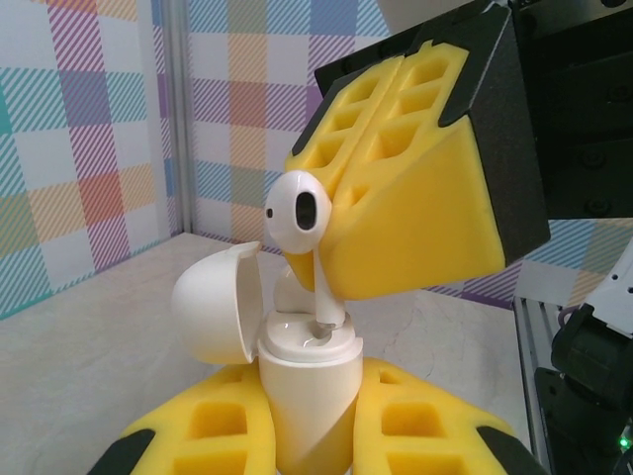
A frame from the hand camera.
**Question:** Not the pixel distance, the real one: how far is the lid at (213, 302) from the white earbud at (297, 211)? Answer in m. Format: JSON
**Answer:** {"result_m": 0.021}

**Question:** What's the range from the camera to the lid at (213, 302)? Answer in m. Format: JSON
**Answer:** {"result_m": 0.066}

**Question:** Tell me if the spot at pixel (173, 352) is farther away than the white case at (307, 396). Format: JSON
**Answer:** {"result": true}

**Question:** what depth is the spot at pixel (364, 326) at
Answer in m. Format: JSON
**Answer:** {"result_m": 0.603}

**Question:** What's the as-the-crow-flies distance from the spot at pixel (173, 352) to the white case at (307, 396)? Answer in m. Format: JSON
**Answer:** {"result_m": 0.505}

